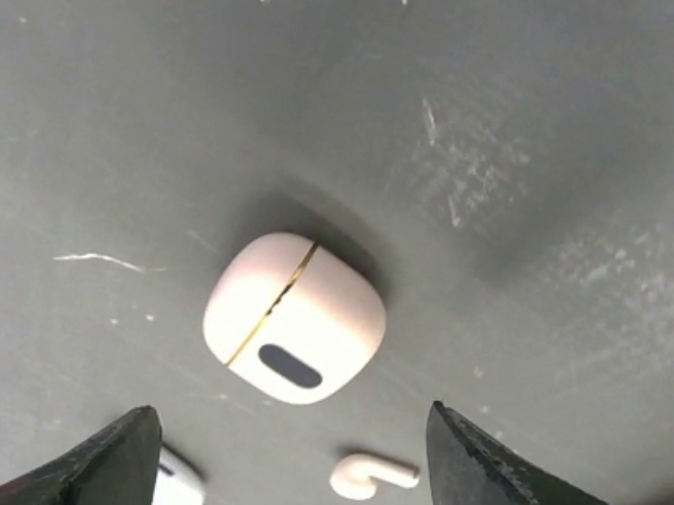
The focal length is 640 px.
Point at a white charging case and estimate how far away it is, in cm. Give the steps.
Location: (293, 316)
Endpoints: (225, 271), (359, 368)
Apparent size = sqrt((359 - 225)^2 + (368 - 271)^2) = 165 px
Real size ≈ 4.3 cm
Depth = focal length * real size / apparent size = 640 * 4.3 / 165 = 16.7 cm
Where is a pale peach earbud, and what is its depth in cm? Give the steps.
Location: (354, 478)
Endpoints: (331, 476), (419, 476)
Apparent size = 419 - 331 = 88 px
Real size ≈ 3.2 cm
Depth = focal length * real size / apparent size = 640 * 3.2 / 88 = 23.3 cm
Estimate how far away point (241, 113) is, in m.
0.150
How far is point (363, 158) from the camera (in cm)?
14.5
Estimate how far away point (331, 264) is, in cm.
16.1
